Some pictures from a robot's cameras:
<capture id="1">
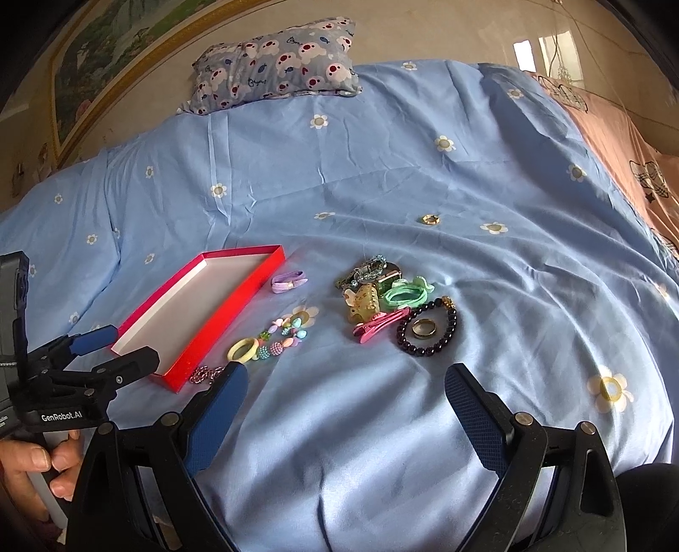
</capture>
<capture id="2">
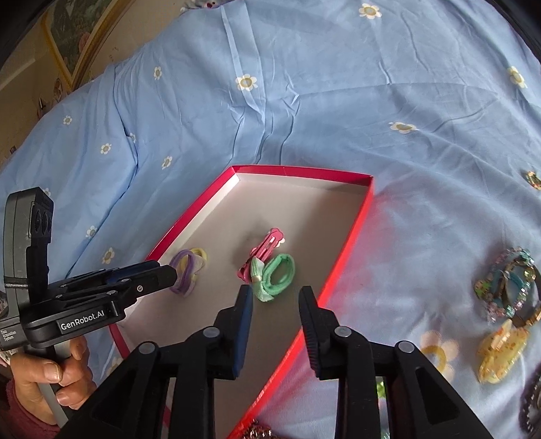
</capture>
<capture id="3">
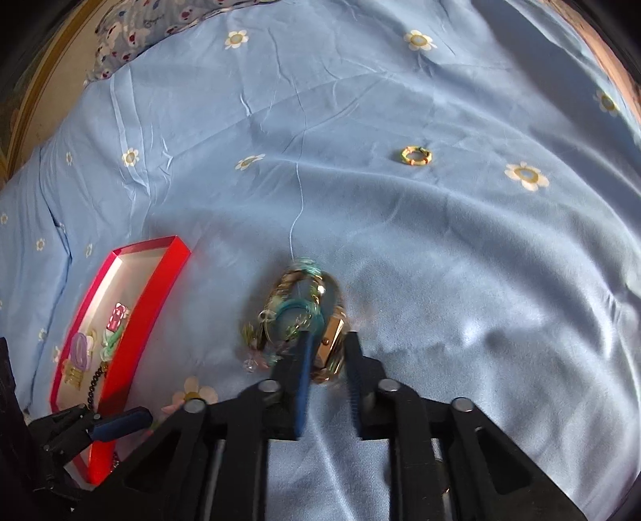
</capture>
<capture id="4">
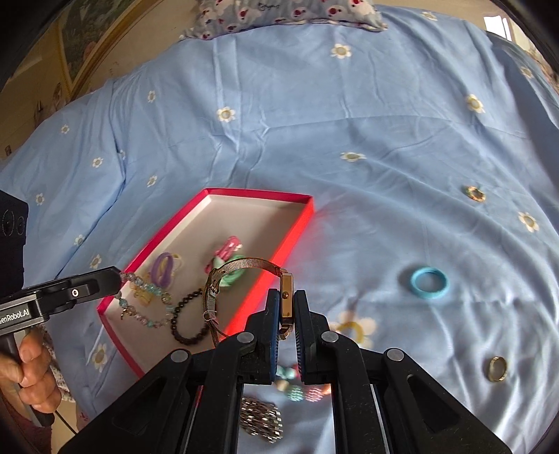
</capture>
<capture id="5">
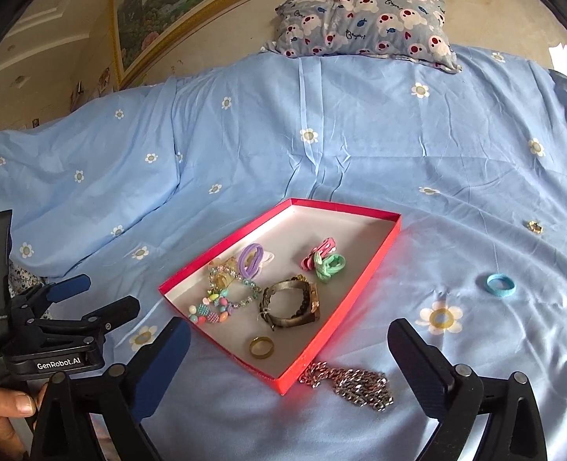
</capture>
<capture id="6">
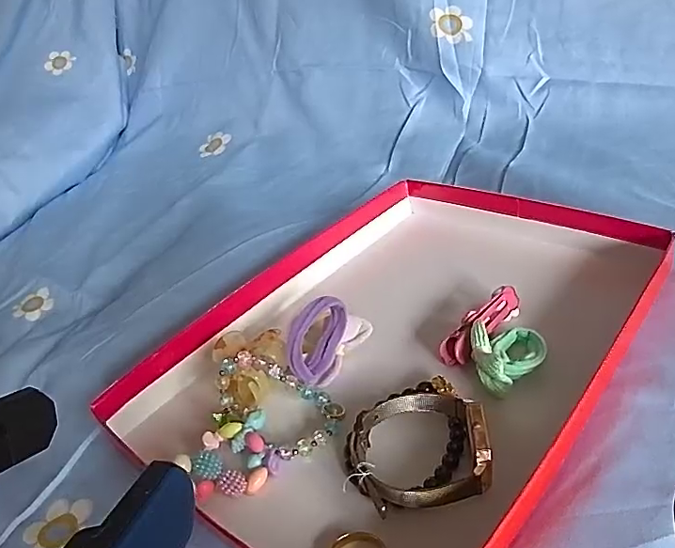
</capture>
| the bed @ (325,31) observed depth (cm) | 64.4 |
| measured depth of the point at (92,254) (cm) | 56.4 |
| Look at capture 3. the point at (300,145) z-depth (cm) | 28.1 |
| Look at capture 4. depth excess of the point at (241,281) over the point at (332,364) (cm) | 16.3 |
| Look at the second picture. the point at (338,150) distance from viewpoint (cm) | 27.1 |
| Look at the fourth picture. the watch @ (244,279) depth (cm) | 23.4 |
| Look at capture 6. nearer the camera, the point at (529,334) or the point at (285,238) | point at (529,334) |
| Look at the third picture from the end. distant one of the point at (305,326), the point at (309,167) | point at (309,167) |
